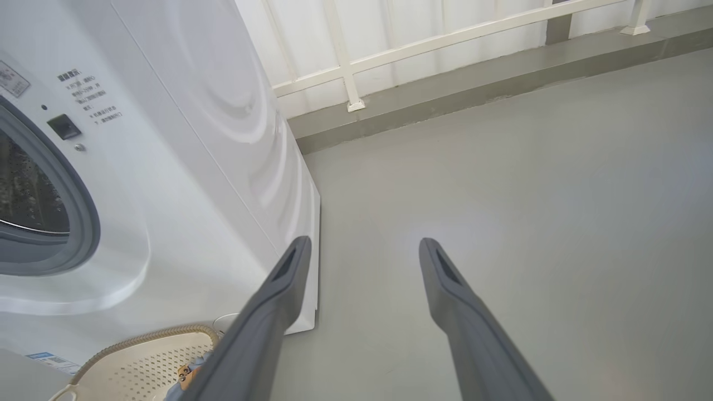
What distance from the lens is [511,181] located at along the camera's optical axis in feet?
2.139

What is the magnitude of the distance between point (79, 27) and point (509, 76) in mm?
1115

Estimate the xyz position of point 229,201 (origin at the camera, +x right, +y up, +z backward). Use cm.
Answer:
(-15.4, -0.4, -33.4)

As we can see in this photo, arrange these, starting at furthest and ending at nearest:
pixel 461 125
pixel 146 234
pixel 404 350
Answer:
pixel 461 125, pixel 404 350, pixel 146 234

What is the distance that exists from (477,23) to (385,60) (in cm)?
36.3

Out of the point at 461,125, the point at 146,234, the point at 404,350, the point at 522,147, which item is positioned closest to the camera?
the point at 146,234

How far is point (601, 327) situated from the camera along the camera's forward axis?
37.2 cm

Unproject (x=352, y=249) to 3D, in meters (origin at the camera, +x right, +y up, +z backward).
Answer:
(-0.005, -0.120, -0.634)

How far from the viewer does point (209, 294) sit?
397mm

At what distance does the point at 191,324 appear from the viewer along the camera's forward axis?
0.443m

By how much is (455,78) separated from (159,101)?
106.9 centimetres

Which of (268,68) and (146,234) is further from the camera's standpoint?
(268,68)

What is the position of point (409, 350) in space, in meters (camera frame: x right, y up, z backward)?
(0.088, -0.243, -0.429)

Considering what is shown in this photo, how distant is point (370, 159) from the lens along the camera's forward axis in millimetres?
930

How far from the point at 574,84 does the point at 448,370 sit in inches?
41.21

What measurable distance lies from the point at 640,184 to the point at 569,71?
61.2cm

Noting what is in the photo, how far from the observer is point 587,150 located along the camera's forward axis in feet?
2.145

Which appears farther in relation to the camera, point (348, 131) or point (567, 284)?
point (348, 131)

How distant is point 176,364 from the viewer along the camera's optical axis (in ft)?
1.546

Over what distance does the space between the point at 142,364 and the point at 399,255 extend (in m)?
0.514

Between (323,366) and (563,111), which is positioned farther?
(563,111)

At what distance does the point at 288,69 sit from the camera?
98.5 centimetres

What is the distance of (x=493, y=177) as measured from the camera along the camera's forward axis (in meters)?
0.684
